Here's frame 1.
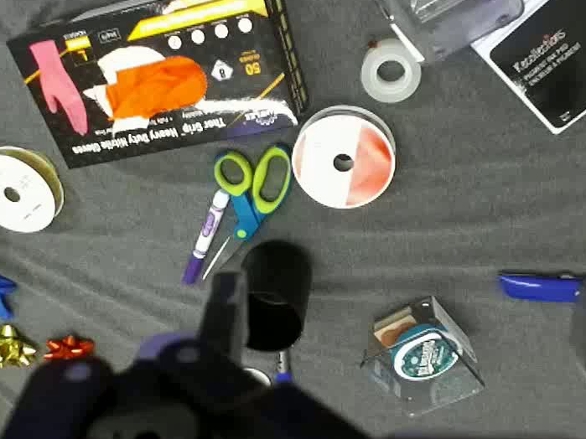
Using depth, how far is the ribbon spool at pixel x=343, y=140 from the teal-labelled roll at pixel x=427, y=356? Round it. 0.27 m
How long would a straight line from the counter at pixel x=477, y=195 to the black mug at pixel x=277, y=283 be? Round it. 0.22 m
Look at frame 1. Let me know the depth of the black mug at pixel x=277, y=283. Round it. 0.63 m
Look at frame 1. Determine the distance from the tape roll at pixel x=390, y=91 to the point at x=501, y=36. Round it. 0.11 m
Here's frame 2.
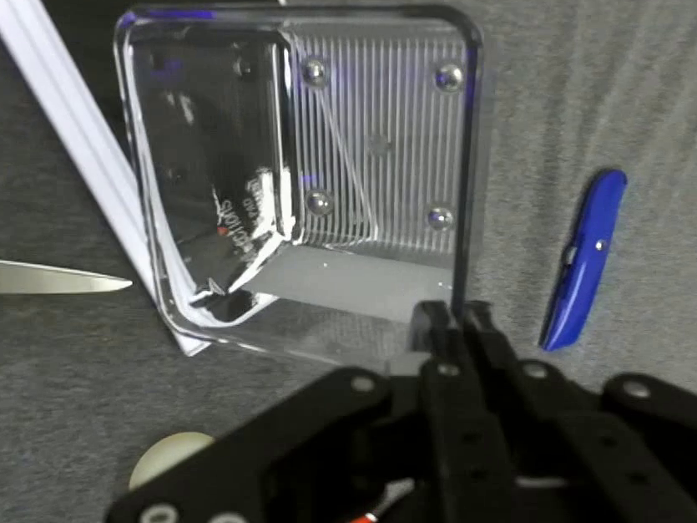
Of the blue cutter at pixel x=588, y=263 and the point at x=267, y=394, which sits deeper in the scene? the blue cutter at pixel x=588, y=263
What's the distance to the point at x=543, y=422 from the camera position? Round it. 0.11 m
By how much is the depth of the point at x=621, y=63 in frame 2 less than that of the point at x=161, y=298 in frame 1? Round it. 0.30 m
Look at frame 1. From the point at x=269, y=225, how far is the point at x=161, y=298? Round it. 0.19 m
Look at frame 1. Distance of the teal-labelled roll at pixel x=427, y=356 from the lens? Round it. 0.68 m
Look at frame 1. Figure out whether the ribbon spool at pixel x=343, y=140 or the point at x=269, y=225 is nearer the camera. the ribbon spool at pixel x=343, y=140
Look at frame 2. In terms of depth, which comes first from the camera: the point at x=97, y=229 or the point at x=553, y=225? the point at x=97, y=229
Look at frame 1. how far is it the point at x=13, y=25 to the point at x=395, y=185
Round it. 0.41 m
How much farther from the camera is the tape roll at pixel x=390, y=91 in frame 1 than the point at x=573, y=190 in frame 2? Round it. 0.13 m
